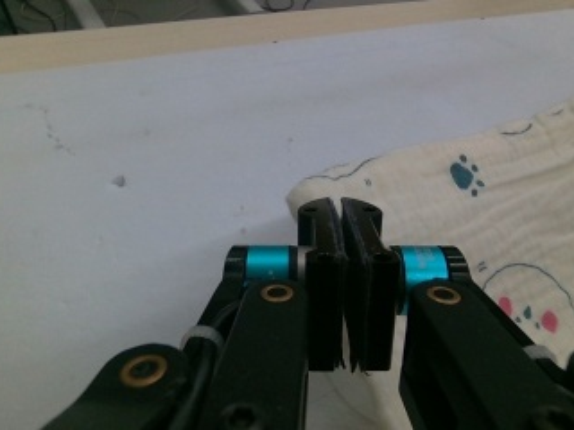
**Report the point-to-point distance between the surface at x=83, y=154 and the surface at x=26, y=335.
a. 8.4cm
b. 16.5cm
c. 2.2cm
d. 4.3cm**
a

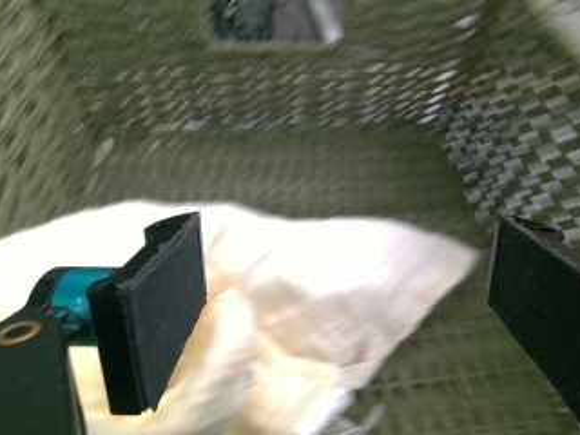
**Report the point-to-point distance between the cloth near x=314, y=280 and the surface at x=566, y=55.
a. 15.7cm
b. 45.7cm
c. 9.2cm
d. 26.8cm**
a

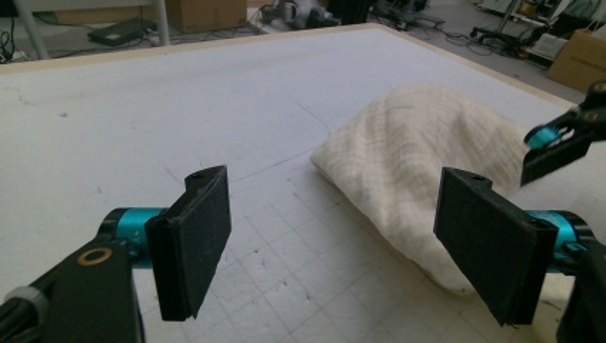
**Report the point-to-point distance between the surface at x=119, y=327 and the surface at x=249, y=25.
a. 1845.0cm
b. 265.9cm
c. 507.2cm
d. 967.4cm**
b

